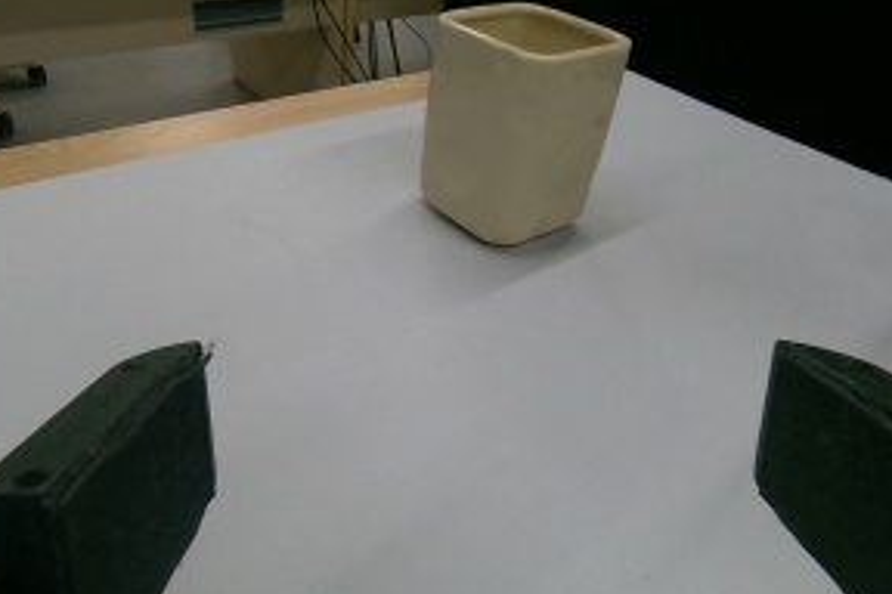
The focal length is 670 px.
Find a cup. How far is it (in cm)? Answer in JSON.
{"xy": [528, 72], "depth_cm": 30.6}
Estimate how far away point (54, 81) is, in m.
1.94
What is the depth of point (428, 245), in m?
0.37
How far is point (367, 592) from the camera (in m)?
0.21
